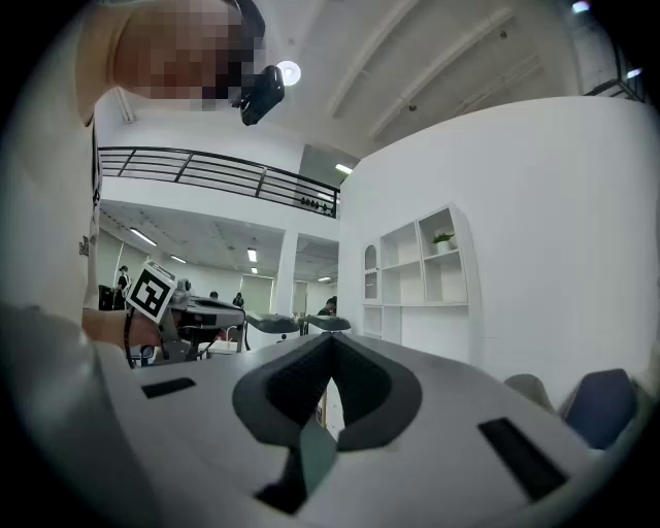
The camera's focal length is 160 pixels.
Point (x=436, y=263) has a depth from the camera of 1.06 metres.
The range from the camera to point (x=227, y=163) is 2.51 metres.
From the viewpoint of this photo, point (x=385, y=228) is 1.83 metres away.
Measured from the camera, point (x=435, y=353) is 1.00 metres away.
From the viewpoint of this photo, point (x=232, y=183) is 2.48 metres away.
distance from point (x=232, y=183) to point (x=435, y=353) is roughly 3.79 metres
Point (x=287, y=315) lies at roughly 2.32 metres from the camera.
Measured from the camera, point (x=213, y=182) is 2.35 metres away.
